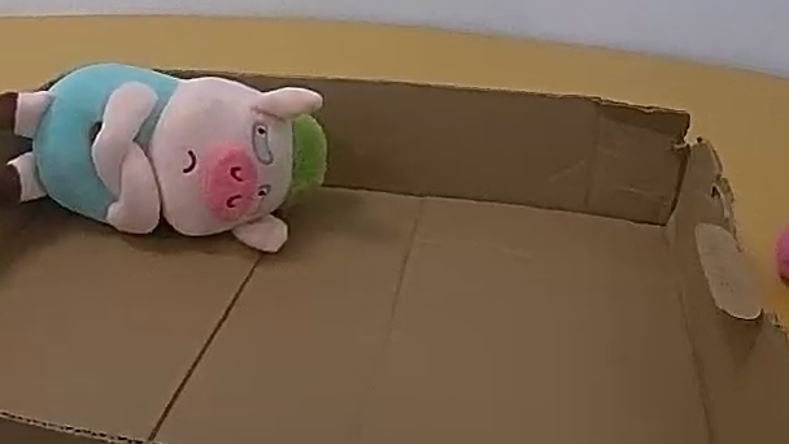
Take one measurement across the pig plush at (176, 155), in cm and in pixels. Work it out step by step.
Real span: about 19.1 cm
Opposite edges: (18, 135), (321, 175)
Span in pixels = sqrt((321 - 18)^2 + (175 - 135)^2) = 306 px
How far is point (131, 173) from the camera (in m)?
0.45
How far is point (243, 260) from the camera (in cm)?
46.7
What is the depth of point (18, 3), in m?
1.01
